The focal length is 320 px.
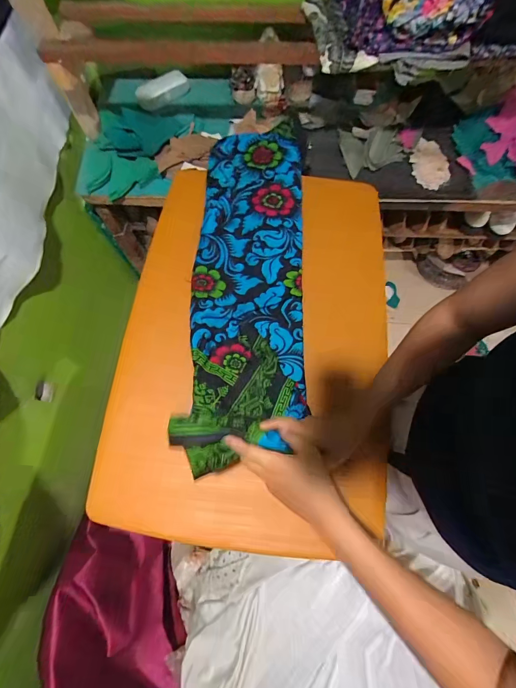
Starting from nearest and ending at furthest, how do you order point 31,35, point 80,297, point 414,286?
point 31,35 → point 80,297 → point 414,286

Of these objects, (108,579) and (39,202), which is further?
(108,579)

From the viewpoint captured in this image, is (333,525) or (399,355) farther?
(399,355)

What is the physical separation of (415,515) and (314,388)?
23.1 centimetres

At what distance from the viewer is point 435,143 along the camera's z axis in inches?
34.83

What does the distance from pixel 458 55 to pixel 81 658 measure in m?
1.826

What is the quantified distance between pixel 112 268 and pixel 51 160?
36.6cm

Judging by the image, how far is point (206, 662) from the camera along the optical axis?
61.3cm

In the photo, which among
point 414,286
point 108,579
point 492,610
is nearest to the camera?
point 492,610

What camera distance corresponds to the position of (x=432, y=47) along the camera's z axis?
0.593 metres

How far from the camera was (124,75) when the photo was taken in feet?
3.287

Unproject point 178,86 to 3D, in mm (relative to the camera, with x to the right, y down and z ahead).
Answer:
(-238, -768, 957)

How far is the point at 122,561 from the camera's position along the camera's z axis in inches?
35.81

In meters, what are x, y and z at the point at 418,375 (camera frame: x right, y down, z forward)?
(0.222, 0.043, 0.446)

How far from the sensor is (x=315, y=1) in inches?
26.80

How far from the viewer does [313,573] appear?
584 mm

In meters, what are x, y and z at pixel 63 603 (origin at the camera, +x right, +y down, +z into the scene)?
(-0.500, 0.667, 0.827)

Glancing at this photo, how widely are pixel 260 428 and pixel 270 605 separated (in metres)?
0.401

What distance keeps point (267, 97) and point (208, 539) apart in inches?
44.67

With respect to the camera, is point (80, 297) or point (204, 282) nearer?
point (204, 282)

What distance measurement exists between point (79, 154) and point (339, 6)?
0.770 m

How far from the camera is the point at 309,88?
3.076 feet

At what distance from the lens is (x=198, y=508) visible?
19.86 inches
